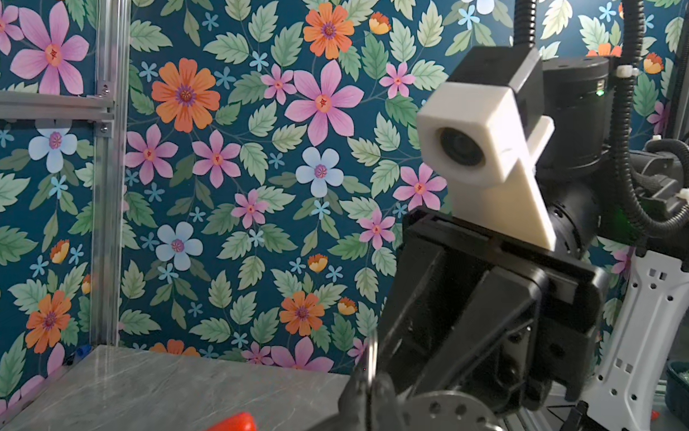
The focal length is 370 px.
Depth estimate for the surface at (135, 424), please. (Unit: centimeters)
That's 57.1 centimeters.

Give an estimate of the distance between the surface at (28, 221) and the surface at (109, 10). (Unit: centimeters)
~34.0 centimeters

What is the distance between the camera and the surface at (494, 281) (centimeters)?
Estimated at 15.8 centimeters.

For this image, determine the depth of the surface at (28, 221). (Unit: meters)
Roughly 0.577 meters from the viewpoint.

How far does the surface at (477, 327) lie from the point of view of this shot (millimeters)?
Maybe 152 millimeters.

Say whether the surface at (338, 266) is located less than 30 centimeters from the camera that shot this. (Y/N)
N

